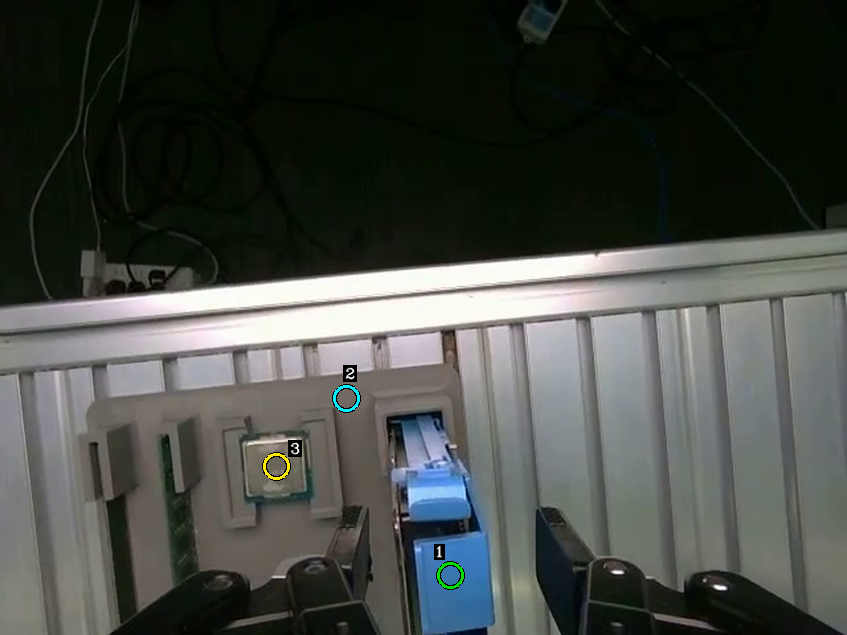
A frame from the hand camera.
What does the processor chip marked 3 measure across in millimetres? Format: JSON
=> {"estimate_mm": 35}
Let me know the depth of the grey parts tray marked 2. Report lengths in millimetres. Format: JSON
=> {"estimate_mm": 291}
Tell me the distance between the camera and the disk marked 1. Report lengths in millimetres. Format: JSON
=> {"estimate_mm": 143}
